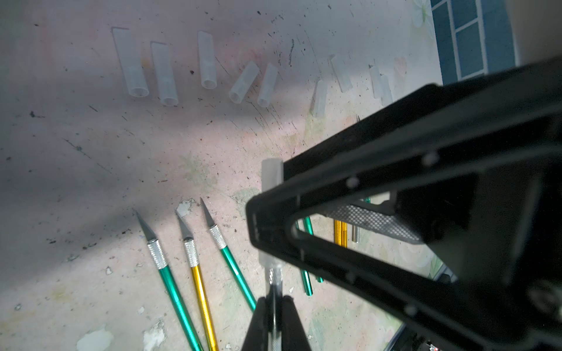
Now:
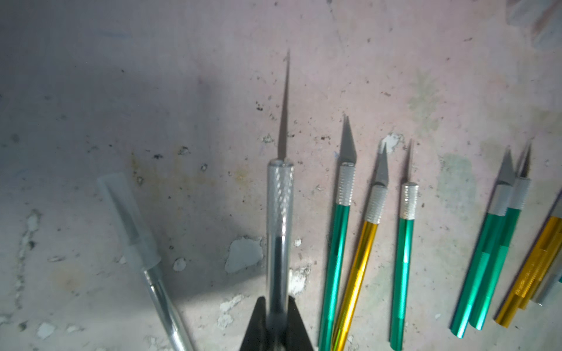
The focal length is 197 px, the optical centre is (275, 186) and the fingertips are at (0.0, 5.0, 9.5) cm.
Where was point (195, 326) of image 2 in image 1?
out of view
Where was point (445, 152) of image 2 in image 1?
[233, 192]
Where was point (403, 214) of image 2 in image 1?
[218, 246]
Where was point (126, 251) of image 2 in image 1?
out of view
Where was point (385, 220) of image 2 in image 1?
[209, 255]
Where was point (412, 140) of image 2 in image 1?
[202, 197]
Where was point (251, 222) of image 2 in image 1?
[88, 320]
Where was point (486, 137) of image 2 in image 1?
[259, 168]
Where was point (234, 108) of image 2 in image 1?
[29, 253]
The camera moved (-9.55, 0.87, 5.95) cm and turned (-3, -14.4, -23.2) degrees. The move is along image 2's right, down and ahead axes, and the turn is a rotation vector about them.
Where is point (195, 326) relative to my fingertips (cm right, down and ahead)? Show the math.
In image 1: out of view, so can't triangulate
Depth by eye ≈ 10.5 cm
Right of the camera ≈ -4.2 cm
Down from the camera ≈ 7.0 cm
From the fingertips = (right, down, depth) − fingertips = (-4.2, 7.0, 10.5) − (0.0, 5.0, 9.5) = (-4.2, 2.0, 1.0) cm
Between the fingers? no
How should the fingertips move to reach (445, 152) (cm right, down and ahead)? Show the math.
In image 1: (233, 192)
Lens distortion: small
Corrected for the turn = (233, 192) rotated by (3, 14.4, 23.2) degrees = (285, 175)
Disparity in x = 285 − 445 = -160 px
Pixels from centre = 285 − 275 = 10 px
Depth = (focal length × move right − pixels from centre × move ahead) ÷ disparity = (197 × (-9.55) − 10 × 5.95) ÷ (-160) = (-1881.35 − 59.5) ÷ (-160) = -1940.85 ÷ (-160) = 12.1 cm
Right of the camera = (x − centre x) × depth ÷ focal length = (445 − 275) × 12.1 ÷ 197 = 10.4 cm
Down from the camera = (y − centre y) × depth ÷ focal length = (152 − 186) × 12.1 ÷ 197 = -2.1 cm
From the fingertips = (right, down, depth) − fingertips = (10.4, -2.1, 12.1) − (0.0, 5.0, 9.5) = (10.4, -7.1, 2.6) cm
Between the fingers? no
